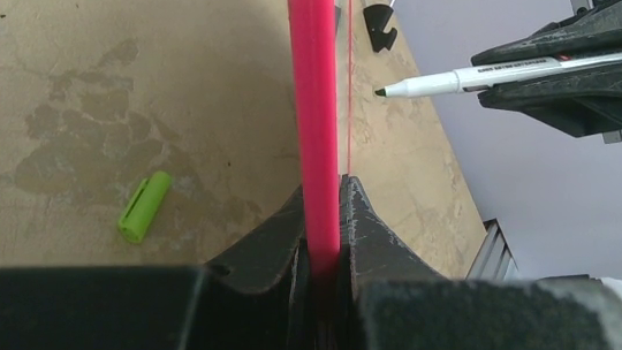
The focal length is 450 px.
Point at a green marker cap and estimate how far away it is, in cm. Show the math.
Position in the image: (139, 212)
Edge pixels: (126, 238), (160, 172)
Apparent size = sqrt((160 - 126)^2 + (238 - 172)^2) = 74 px
True size ≈ 4.1 cm
Distance from the camera = focal length * true size / apparent size = 450 * 4.1 / 74 = 24.9 cm
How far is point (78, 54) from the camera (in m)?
0.25
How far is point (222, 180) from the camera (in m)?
0.30
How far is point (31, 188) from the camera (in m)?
0.21
